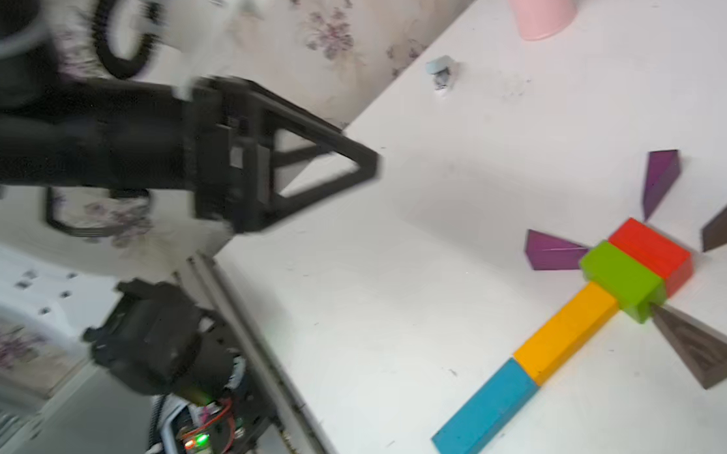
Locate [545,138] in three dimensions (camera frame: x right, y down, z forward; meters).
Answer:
(0.222, -0.100, 0.500)

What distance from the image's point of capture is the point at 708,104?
39.7 centimetres

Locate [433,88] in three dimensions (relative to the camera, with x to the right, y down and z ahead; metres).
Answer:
(0.120, -0.211, 0.713)

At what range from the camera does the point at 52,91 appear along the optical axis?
24.5 centimetres

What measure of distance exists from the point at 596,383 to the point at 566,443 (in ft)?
0.16

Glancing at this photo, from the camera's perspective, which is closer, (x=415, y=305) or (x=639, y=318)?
(x=639, y=318)

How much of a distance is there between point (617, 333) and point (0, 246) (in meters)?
0.52

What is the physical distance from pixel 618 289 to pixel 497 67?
440 mm

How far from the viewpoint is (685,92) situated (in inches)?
16.66

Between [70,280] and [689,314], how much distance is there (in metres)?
0.52

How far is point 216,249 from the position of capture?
31.74 inches

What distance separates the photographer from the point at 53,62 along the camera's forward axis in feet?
0.76

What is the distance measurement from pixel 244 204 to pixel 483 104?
46.6cm

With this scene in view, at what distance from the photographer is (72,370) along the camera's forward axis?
2.485 feet

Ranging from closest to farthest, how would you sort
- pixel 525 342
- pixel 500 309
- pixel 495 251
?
pixel 525 342, pixel 500 309, pixel 495 251

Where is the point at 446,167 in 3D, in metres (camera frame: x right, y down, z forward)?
(0.113, -0.073, 0.568)

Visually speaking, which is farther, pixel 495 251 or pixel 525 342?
pixel 495 251

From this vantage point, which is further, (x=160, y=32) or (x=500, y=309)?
(x=500, y=309)

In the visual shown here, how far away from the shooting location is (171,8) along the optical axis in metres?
0.25

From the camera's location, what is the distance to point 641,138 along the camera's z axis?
420mm

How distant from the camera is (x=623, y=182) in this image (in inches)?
15.72

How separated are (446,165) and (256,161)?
37.2 centimetres

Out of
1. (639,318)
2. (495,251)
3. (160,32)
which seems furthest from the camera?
(495,251)
